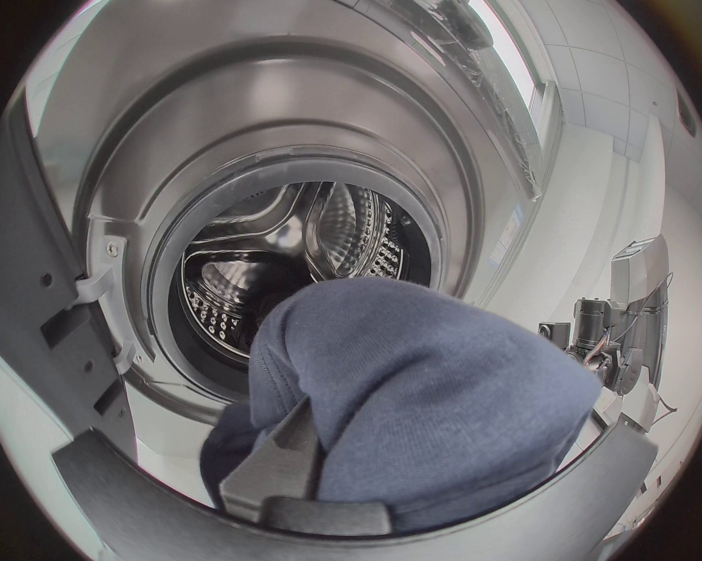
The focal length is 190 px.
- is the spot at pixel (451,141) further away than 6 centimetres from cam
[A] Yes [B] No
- A
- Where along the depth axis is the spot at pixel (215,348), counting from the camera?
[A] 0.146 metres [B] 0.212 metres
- B
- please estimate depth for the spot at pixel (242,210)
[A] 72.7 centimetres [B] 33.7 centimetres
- B
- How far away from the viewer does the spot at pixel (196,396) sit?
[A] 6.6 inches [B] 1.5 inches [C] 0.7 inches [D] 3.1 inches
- A
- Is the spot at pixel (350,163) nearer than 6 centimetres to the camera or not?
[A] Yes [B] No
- B
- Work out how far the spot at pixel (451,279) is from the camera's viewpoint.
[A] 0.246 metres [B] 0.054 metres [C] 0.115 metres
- A
